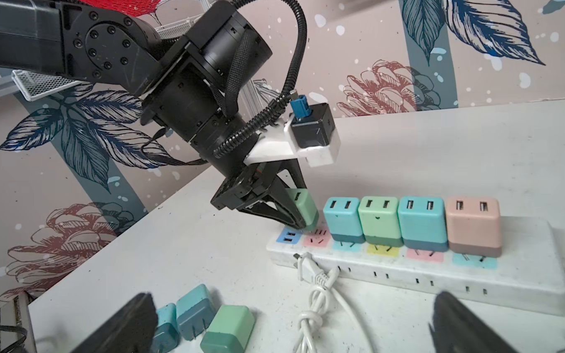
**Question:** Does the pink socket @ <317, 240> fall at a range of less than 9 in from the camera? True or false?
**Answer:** false

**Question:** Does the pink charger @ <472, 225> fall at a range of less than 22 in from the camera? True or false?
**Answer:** true

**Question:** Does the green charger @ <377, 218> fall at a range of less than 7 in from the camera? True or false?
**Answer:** false

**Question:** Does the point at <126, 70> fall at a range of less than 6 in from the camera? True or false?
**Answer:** false

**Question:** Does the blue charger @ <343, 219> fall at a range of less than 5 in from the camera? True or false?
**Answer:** false

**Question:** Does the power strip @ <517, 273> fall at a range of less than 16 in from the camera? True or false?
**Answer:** true

